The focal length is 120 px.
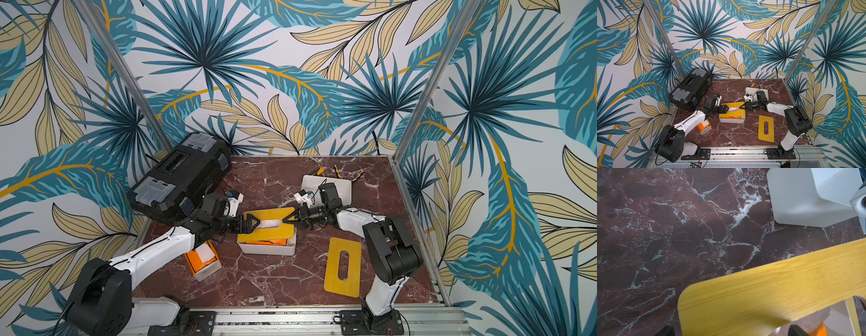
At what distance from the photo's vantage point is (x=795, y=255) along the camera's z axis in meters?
0.290

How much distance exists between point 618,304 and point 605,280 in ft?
0.096

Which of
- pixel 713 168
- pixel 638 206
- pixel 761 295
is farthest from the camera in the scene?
pixel 713 168

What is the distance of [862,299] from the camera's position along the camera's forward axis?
11.4 cm

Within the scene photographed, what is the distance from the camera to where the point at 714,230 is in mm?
213

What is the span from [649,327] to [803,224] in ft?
1.178

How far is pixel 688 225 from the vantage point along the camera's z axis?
0.641ft

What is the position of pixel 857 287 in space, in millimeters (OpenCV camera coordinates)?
(114, 31, 112)

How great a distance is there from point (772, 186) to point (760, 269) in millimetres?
250

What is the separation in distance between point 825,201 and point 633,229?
0.950 ft

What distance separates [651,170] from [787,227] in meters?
0.280

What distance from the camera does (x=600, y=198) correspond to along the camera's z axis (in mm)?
154

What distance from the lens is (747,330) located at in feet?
0.274

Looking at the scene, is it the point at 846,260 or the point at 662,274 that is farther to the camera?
the point at 662,274

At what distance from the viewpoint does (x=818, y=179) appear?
1.170 ft

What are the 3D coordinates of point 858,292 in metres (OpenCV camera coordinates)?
(0.115, 0.035, 0.111)

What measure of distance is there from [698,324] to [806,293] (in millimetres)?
86

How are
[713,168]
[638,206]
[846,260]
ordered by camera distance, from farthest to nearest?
[713,168] → [638,206] → [846,260]

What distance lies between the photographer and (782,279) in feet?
0.318

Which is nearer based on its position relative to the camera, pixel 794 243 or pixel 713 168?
pixel 713 168

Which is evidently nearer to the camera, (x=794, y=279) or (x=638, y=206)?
(x=794, y=279)

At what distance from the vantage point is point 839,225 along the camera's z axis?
0.422 meters

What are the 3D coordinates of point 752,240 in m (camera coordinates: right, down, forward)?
(0.042, -0.021, 0.245)
